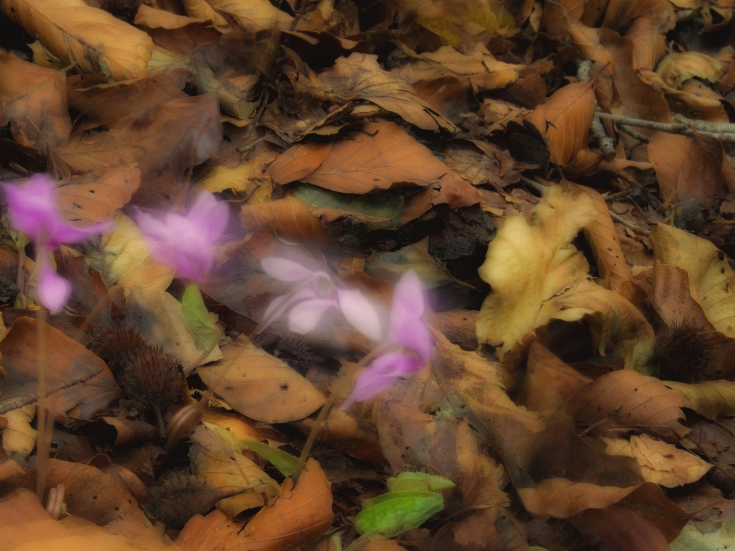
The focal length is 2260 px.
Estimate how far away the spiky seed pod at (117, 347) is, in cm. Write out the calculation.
Edge pixels: (102, 359), (133, 329)
Real size ≈ 1.8 cm
Apparent size = √((133 - 102)² + (359 - 329)²) = 43 px
Distance from the camera = focal length · real size / apparent size = 2260 · 1.8 / 43 = 94.6 cm
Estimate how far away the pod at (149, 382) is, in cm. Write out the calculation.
Edge pixels: (149, 345), (149, 408)
Real size ≈ 2.2 cm
Apparent size = 408 - 345 = 63 px
Distance from the camera = focal length · real size / apparent size = 2260 · 2.2 / 63 = 78.9 cm
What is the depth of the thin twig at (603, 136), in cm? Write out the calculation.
Edge pixels: (591, 119), (613, 156)
Real size ≈ 2.0 cm
Apparent size = √((613 - 591)² + (156 - 119)²) = 43 px
Distance from the camera = focal length · real size / apparent size = 2260 · 2.0 / 43 = 105.1 cm
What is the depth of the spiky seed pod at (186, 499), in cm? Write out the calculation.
Edge pixels: (204, 480), (166, 525)
Real size ≈ 2.1 cm
Apparent size = √((204 - 166)² + (525 - 480)²) = 59 px
Distance from the camera = focal length · real size / apparent size = 2260 · 2.1 / 59 = 80.4 cm
